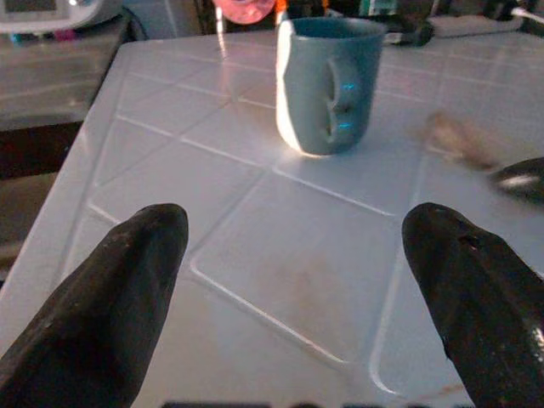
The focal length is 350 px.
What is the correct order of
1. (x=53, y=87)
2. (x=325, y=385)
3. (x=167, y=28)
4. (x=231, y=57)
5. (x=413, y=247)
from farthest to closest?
1. (x=167, y=28)
2. (x=231, y=57)
3. (x=53, y=87)
4. (x=325, y=385)
5. (x=413, y=247)

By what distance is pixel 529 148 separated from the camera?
0.274 meters

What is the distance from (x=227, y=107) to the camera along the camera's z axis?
0.361 m

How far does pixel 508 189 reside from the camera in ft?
0.722

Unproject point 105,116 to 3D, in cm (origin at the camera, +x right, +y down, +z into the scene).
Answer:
(-17.3, -9.0, 35.8)

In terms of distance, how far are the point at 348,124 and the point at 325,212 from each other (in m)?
0.065

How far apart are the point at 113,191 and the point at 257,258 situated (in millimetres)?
125

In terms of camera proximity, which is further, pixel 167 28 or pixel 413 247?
pixel 167 28

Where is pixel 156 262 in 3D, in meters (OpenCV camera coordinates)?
(-0.027, 0.014, 0.080)

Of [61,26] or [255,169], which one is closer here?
[255,169]

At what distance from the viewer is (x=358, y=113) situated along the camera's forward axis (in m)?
0.238

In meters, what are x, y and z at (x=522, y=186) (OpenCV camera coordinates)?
(0.156, -0.010, 0.212)

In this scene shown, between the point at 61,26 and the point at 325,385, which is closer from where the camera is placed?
the point at 325,385

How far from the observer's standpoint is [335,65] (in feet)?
0.682

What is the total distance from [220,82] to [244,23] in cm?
27.8

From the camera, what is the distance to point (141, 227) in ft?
0.258

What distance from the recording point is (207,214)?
220mm

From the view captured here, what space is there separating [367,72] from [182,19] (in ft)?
2.737

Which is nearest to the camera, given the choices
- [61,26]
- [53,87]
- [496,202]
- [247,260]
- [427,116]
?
[247,260]

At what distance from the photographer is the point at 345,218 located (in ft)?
0.697

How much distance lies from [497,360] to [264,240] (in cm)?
14.5

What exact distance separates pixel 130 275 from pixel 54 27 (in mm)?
753

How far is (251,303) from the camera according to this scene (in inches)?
6.51
